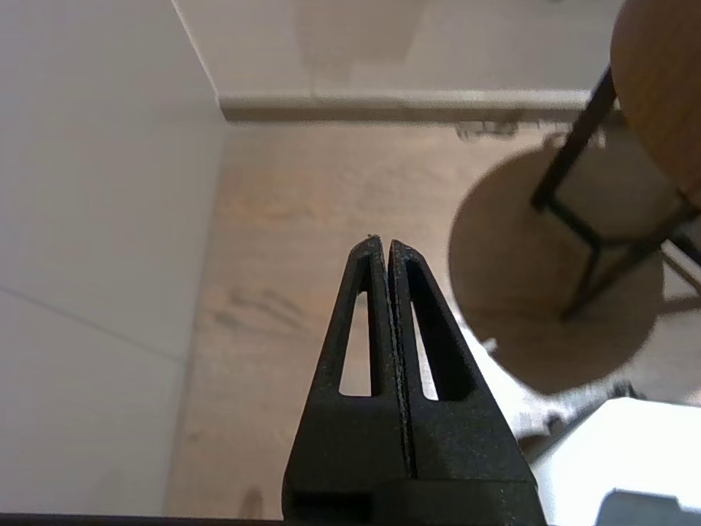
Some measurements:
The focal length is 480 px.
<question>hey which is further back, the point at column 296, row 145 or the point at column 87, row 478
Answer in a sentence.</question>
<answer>It's the point at column 296, row 145.</answer>
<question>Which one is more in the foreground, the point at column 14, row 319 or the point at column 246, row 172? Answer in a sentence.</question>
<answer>The closer one is the point at column 14, row 319.</answer>
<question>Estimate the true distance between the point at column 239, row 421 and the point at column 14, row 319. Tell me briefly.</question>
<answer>Straight line: 0.489m.</answer>
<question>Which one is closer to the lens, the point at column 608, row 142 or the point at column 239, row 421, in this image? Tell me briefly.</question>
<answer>Should be the point at column 239, row 421.</answer>
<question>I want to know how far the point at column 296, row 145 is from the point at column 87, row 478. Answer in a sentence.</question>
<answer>They're about 0.758m apart.</answer>
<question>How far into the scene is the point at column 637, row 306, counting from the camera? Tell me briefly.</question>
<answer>0.891m from the camera.</answer>
